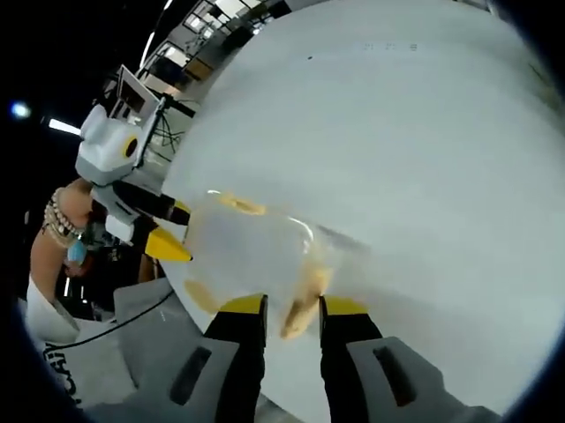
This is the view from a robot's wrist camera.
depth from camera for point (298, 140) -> 9.8 inches
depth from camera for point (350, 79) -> 8.8 inches
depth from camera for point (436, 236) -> 5.2 inches
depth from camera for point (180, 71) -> 128.6 inches
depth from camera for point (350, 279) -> 6.7 inches
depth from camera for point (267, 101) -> 12.6 inches
